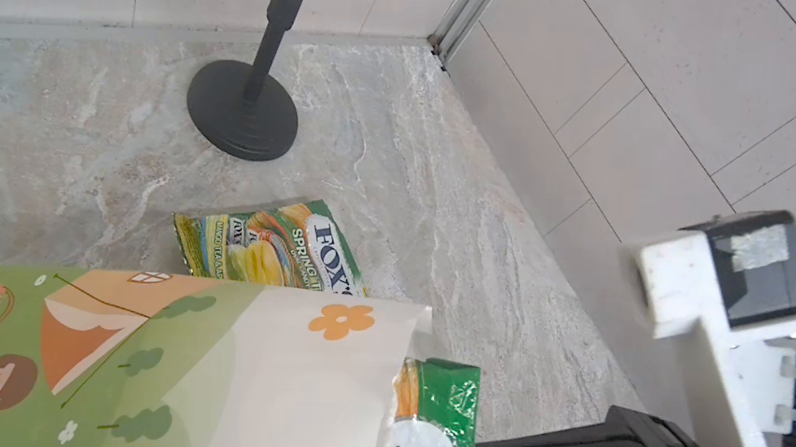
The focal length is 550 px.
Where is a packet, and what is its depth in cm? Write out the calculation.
Pixel: (277, 247)
Endpoints: (176, 228), (350, 250)
Size in pixels = √((350 - 176)² + (250 - 228)²) = 175 px
Actual size ≈ 15.7 cm
Depth = focal length × actual size / size in pixels = 550 × 15.7 / 175 = 49.3 cm
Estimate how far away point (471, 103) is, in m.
0.820
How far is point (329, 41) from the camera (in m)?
0.662
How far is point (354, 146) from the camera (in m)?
0.599
